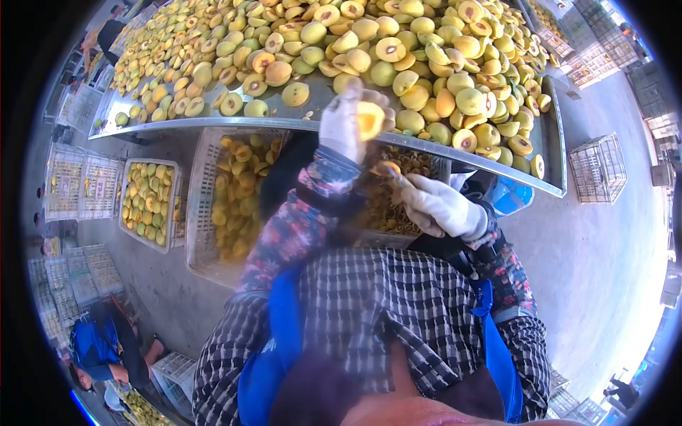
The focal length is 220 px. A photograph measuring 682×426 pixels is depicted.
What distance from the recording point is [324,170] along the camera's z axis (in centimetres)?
26.8

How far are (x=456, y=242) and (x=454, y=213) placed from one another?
87mm

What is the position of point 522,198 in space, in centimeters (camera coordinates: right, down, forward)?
(53.1, -6.2, 56.7)

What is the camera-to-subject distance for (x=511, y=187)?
0.649 m

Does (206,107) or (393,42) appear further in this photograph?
(206,107)

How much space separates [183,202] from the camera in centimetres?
72.0

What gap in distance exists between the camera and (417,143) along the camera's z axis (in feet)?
1.259

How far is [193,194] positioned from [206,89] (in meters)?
0.374

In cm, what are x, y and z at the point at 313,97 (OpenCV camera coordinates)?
(-10.6, -27.5, 44.0)

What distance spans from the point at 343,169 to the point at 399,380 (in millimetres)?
249

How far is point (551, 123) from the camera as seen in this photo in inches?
16.73

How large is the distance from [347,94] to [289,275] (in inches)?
9.65

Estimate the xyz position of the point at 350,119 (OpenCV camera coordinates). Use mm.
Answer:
(-11, -119, 247)

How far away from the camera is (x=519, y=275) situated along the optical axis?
0.950 feet

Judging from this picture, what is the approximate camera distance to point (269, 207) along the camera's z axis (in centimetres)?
43.8

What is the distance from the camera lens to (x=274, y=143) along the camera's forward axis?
0.684 m

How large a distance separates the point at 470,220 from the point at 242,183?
0.713 meters

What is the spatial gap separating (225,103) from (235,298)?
17.84 inches

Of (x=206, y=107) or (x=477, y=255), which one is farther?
(x=206, y=107)

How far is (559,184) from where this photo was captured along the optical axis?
421 millimetres
